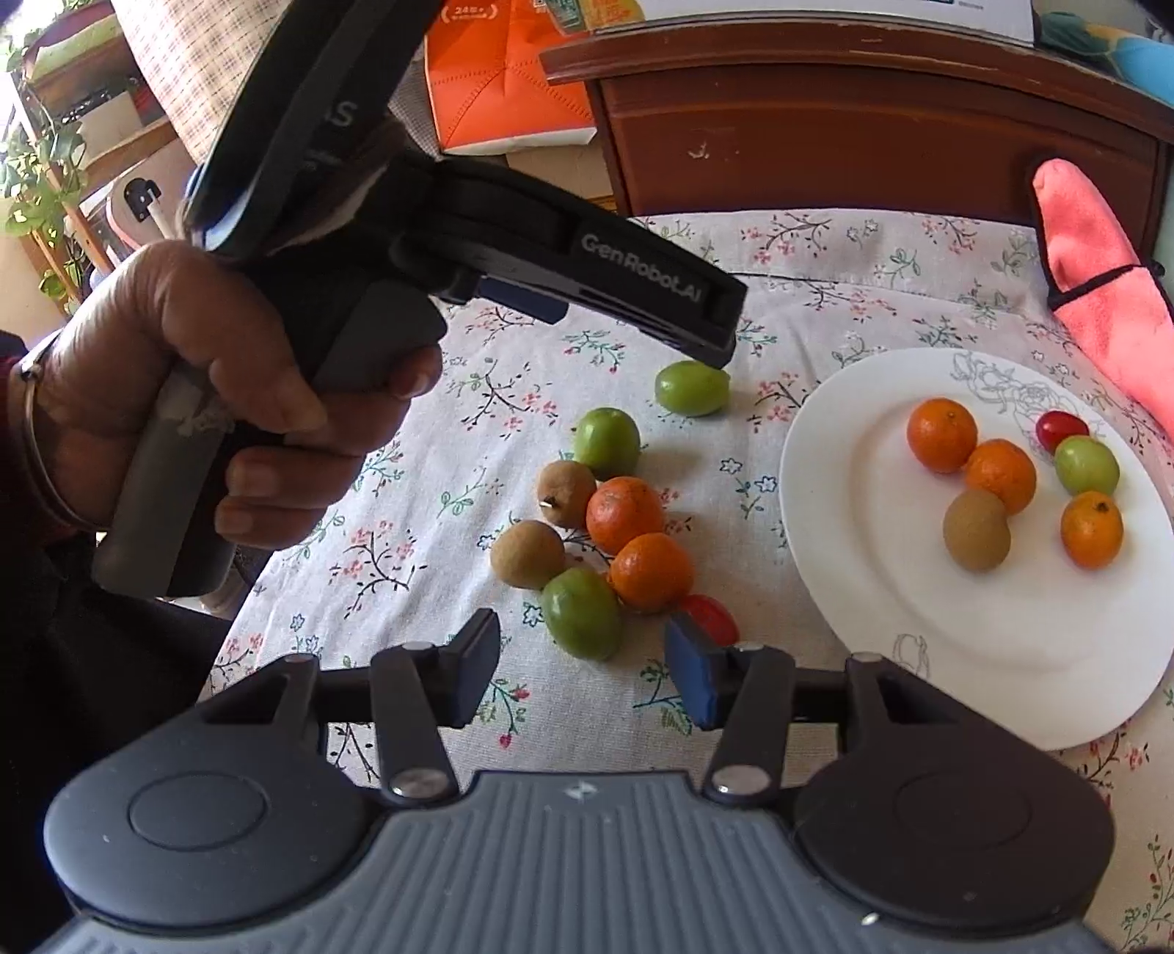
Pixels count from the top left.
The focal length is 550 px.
Q1. Would lifting the red cherry tomato near (1045, 428) straight up in the picture leave it on the right side of the image? Answer in JSON.
A1. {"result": "yes"}

Q2. A tight bounding box around the green fruit near (580, 607) must grow to also include the red cherry tomato near (1045, 428). Which side edge has to be pushed outward, the left or right one? Answer in JSON.
A2. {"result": "right"}

